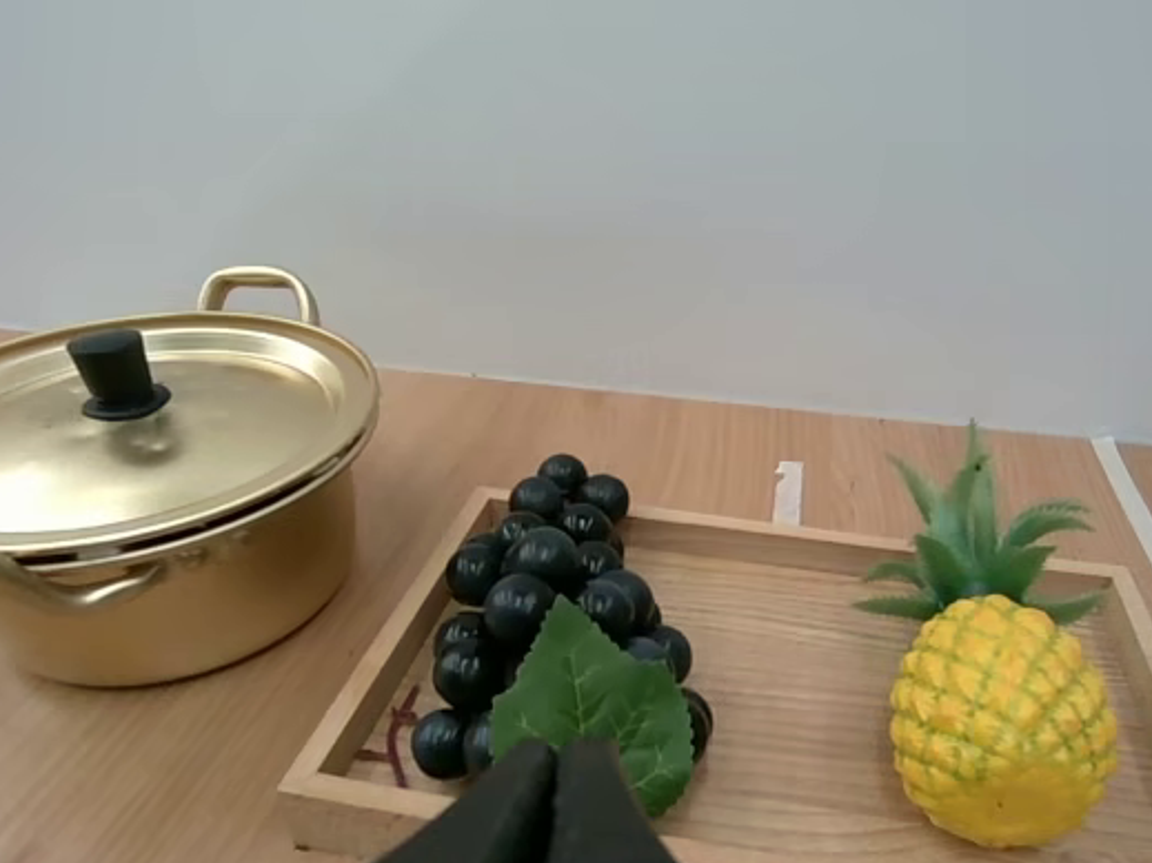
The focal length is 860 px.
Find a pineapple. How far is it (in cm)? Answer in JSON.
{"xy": [1002, 719], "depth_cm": 21.3}
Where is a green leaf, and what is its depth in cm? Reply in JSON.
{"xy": [578, 686], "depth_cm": 22.4}
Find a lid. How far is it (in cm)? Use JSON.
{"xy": [109, 433], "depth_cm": 28.5}
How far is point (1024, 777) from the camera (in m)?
0.212
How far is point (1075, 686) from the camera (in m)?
0.221
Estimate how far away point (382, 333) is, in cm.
49.9
